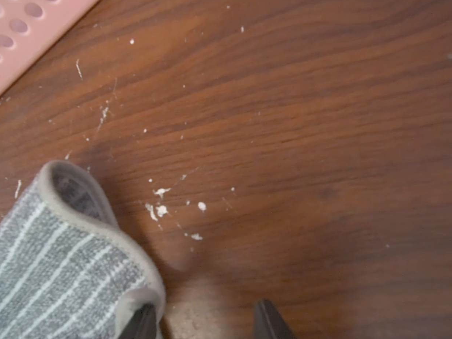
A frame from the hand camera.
> Suppose you trimmed away the left half of the picture. Would most of the cloth near (33,315) remain?
no
> In a selfie-style mirrored version of this photo, is the cloth near (33,315) on the left side?
no
